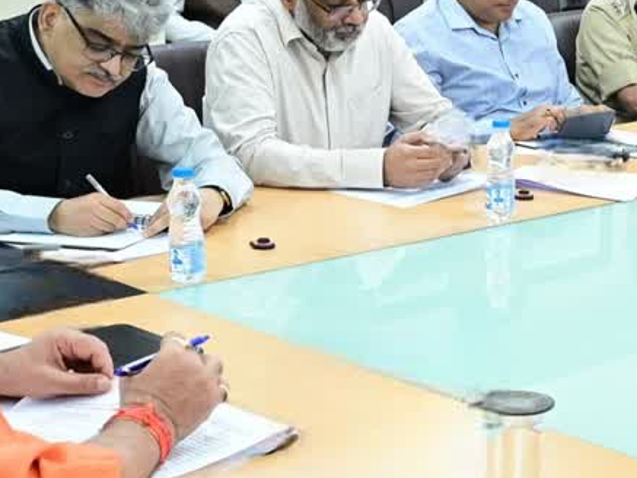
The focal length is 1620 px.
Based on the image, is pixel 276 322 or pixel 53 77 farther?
pixel 53 77

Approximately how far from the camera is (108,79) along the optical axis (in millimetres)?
3040

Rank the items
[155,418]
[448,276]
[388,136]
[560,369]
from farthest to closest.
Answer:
1. [388,136]
2. [448,276]
3. [560,369]
4. [155,418]

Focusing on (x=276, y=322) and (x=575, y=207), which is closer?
(x=276, y=322)

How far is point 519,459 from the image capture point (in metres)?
1.68

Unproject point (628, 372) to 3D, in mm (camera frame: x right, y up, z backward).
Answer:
(417, -180, -2151)

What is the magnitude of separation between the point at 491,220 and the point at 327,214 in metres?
0.32

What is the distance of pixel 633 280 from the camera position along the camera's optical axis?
2.62 metres

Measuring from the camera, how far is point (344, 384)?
2075 mm

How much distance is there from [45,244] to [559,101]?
192 centimetres

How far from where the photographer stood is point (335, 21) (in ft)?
11.3

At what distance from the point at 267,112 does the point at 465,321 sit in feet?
3.72

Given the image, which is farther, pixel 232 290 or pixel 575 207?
pixel 575 207

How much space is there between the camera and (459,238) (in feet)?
9.54

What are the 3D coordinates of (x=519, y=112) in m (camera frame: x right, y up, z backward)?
(0.52, 0.33, -4.17)

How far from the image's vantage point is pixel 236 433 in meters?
1.86

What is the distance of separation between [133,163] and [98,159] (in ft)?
0.37

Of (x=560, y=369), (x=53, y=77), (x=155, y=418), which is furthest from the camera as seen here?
(x=53, y=77)

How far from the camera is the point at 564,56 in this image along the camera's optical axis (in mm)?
4603

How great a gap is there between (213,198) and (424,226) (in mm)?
390

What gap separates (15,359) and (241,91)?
155 cm

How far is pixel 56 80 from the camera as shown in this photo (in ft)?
10.3

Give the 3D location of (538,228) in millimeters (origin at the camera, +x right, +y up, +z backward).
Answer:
(409, 20, -2986)
